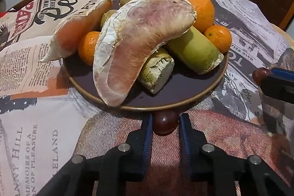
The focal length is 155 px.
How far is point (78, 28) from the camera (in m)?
0.115
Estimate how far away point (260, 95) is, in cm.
15.2
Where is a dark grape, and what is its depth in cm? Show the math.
Pixel: (166, 124)
Edges: (166, 109), (166, 135)
Size in the image = 135 - 109 = 26 px
Actual size ≈ 2.1 cm
Distance from the camera = focal length × actual size / size in the image = 155 × 2.1 / 26 = 12.5 cm
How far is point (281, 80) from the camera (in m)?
0.098
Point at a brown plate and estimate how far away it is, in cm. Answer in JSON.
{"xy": [192, 90], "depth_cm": 13.8}
